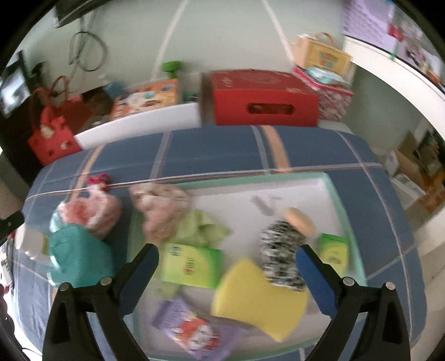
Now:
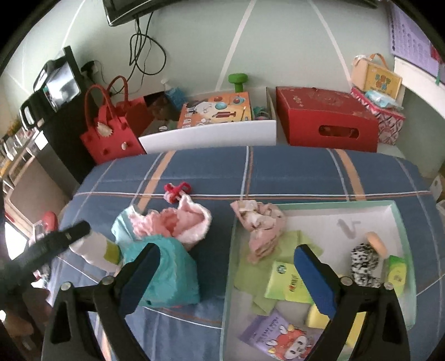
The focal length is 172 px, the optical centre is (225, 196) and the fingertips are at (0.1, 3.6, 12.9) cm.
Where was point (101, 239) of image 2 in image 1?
[39, 235]
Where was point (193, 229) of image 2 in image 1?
[96, 215]
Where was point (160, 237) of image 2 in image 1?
[70, 224]
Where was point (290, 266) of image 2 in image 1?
[187, 248]
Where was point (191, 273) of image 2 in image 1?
[101, 257]
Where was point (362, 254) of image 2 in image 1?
[275, 233]
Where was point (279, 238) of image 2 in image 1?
[180, 219]
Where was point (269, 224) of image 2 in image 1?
[162, 204]
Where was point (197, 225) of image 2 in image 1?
[100, 211]
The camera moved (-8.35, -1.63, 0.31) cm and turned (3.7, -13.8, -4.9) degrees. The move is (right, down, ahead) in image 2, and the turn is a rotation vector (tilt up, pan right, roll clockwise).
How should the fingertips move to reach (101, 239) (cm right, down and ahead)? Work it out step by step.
In image 1: (39, 235)
Lens distortion: too large to triangulate
Estimated depth ~ 22.0 cm
Right of the camera ~ -20.1 cm
Down from the camera ~ 7.1 cm
From the fingertips = (right, down, depth) - fingertips = (-20.1, 7.1, 22.0) - (0.1, 3.6, 12.9) = (-20.2, 3.5, 9.1) cm
Between the fingers? no
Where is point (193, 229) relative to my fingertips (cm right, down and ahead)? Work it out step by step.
In image 1: (96, 215)
Lens distortion: too large to triangulate
Estimated depth ~ 20.8 cm
Right of the camera ~ -3.9 cm
Down from the camera ~ 4.2 cm
From the fingertips = (right, down, depth) - fingertips = (-3.9, 4.2, 20.8) - (0.1, 3.6, 12.9) = (-4.0, 0.6, 7.9) cm
Between the fingers? no
